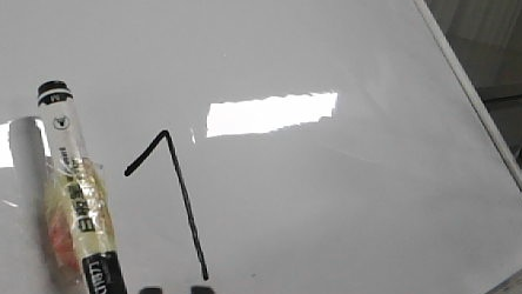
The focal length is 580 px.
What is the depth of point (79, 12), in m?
0.316
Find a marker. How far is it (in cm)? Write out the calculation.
Location: (78, 214)
Edges: (47, 218), (105, 204)
Apparent size = √((105 - 47)² + (218 - 204)²) = 60 px
Physical size ≈ 2.5 cm
Depth = focal length × physical size / apparent size = 580 × 2.5 / 60 = 24.2 cm
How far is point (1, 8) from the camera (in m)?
0.286
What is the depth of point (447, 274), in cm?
42.7
